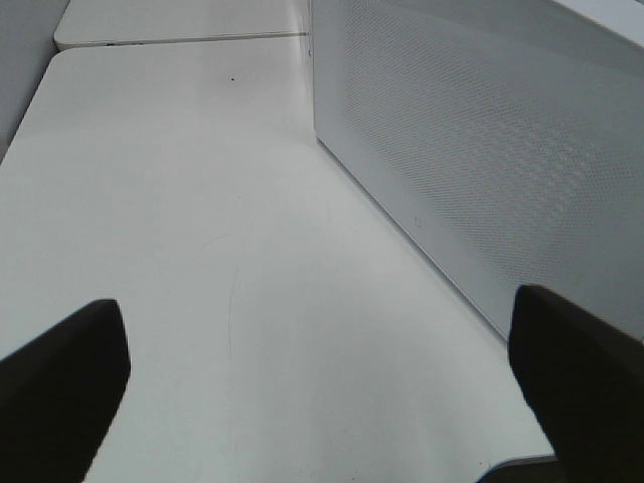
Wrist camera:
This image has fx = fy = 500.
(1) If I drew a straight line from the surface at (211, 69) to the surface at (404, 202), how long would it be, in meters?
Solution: 0.344 meters
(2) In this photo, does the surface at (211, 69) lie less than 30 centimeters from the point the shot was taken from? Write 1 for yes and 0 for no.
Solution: 0
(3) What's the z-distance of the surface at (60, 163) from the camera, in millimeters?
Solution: 527 millimeters
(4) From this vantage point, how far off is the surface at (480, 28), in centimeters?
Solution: 27.7 centimeters
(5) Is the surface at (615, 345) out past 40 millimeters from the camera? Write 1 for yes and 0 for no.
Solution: 1
